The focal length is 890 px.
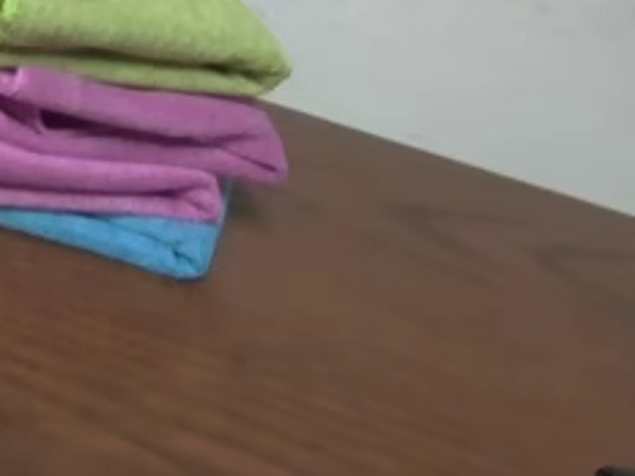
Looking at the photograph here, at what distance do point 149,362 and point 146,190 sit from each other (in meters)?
0.08

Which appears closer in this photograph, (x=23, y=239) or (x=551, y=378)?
(x=23, y=239)

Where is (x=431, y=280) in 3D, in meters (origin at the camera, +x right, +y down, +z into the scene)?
(0.059, 0.022, 0.502)

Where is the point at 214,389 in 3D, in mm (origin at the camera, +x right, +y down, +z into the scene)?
(-43, 61, 361)

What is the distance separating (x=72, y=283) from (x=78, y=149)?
2.30 inches

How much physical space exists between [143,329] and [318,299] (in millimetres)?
102

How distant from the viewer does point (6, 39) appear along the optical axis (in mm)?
339

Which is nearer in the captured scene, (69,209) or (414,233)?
(69,209)

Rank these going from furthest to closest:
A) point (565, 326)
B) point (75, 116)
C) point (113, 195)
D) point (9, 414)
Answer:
point (565, 326) > point (113, 195) > point (75, 116) > point (9, 414)

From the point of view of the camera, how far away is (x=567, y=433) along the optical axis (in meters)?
0.43

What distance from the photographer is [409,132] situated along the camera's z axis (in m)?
0.67

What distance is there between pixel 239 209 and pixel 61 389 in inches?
7.28

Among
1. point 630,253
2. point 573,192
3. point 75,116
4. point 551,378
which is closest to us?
point 75,116

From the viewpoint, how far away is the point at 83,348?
1.145 ft

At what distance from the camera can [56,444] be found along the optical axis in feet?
0.99

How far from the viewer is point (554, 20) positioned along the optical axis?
642mm

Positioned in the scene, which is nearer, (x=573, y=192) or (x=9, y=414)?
(x=9, y=414)

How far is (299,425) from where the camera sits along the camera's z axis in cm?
36.4

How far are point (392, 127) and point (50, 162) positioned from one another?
35.0 centimetres

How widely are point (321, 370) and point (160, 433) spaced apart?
93mm

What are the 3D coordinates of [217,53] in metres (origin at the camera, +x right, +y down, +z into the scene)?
(-0.045, -0.083, 0.393)

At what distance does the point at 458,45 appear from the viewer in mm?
644

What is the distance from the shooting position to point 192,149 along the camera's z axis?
40.1 centimetres
